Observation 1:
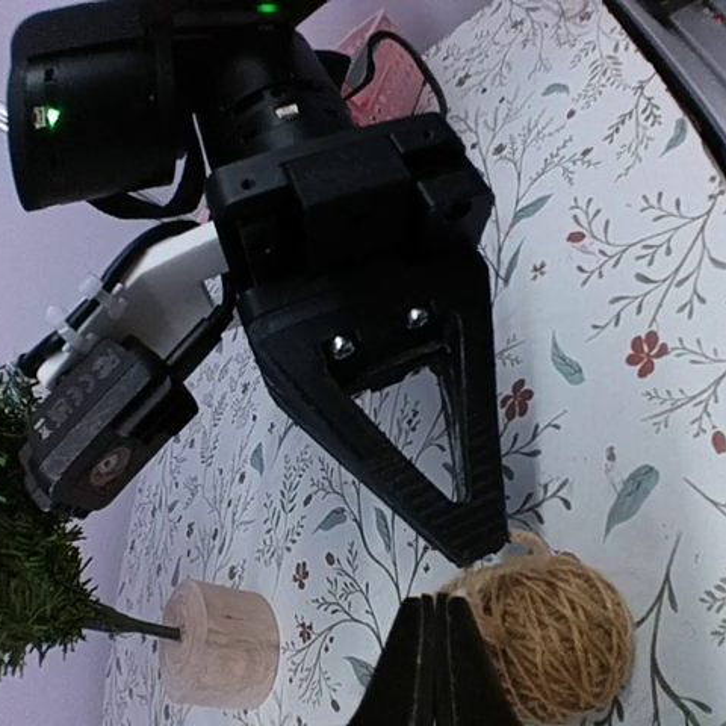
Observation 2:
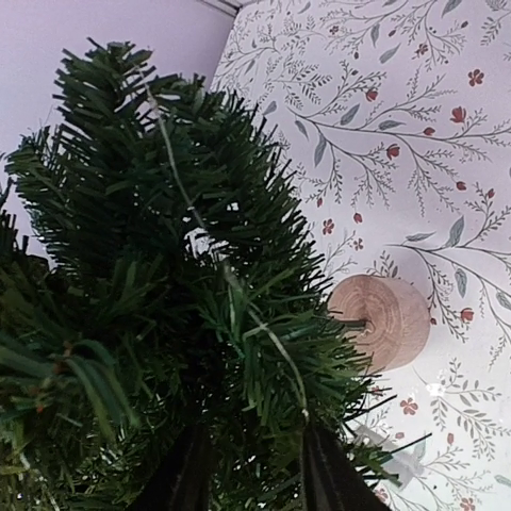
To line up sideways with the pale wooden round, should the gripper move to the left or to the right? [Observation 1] Left
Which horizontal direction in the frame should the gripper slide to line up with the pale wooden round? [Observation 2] Right
